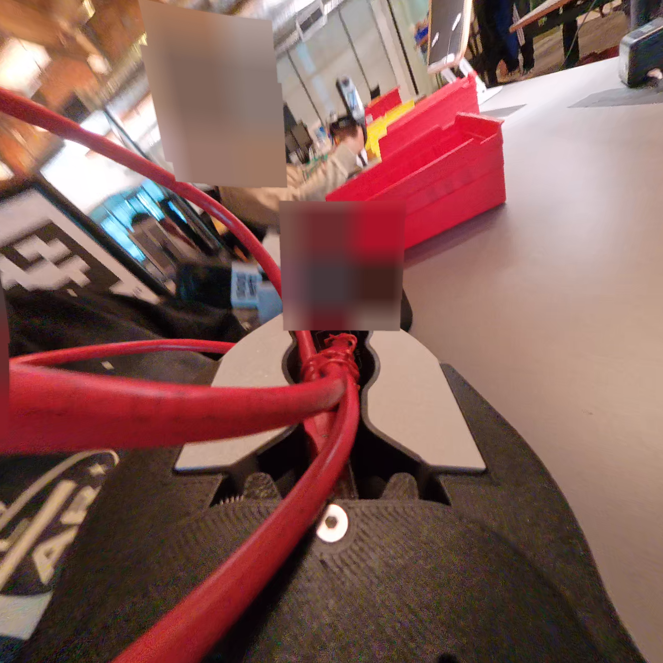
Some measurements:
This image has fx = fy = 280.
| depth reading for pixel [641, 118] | 374 mm |
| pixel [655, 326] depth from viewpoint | 191 mm |
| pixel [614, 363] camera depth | 189 mm |
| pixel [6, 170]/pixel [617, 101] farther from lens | Pixel [6, 170] |
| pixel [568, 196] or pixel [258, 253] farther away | Pixel [568, 196] |
